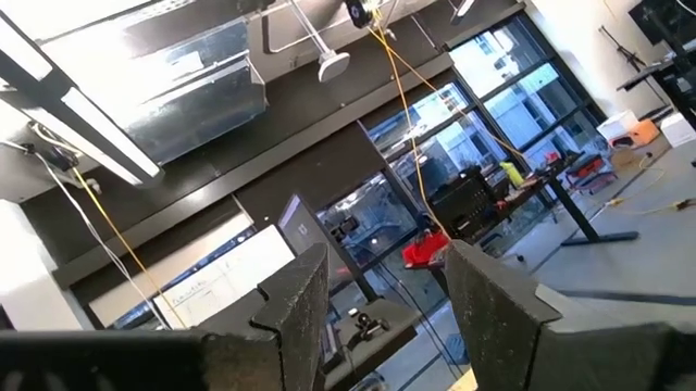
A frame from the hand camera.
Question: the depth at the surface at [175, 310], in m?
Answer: 2.961

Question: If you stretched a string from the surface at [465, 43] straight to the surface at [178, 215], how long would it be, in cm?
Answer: 396.5

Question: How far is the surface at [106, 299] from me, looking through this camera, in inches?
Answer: 120.5

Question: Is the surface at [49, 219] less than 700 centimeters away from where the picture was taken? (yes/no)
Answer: Yes

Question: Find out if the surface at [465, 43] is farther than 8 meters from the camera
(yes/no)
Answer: No

